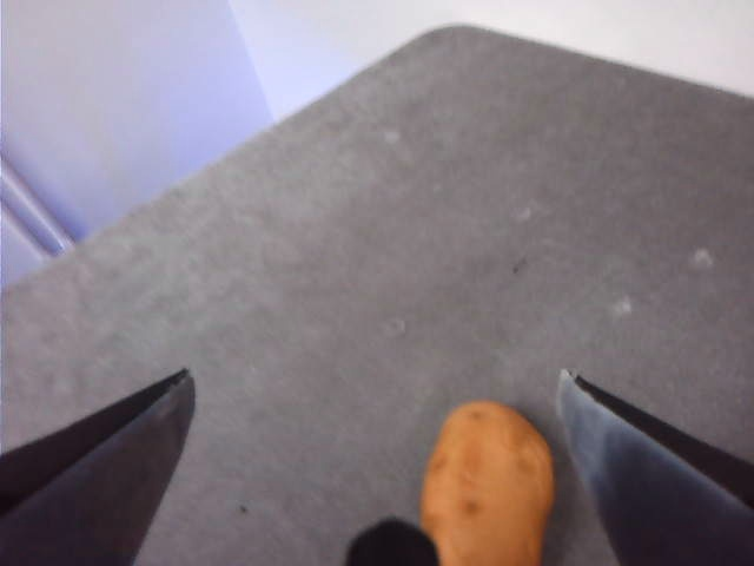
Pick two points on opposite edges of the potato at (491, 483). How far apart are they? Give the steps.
Physical size ≈ 6.3 cm
Edges: (423, 483), (554, 483)
Size in the image = 554 − 423 = 131 px
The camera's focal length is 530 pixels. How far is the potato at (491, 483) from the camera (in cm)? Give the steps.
Distance = focal length × physical size ÷ size in the image = 530 × 6.3 ÷ 131 = 25.5 cm
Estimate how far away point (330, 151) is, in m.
0.540
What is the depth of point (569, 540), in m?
0.275
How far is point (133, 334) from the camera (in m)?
0.423
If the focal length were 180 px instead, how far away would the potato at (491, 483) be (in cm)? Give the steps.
Distance = focal length × physical size ÷ size in the image = 180 × 6.3 ÷ 131 = 8.7 cm
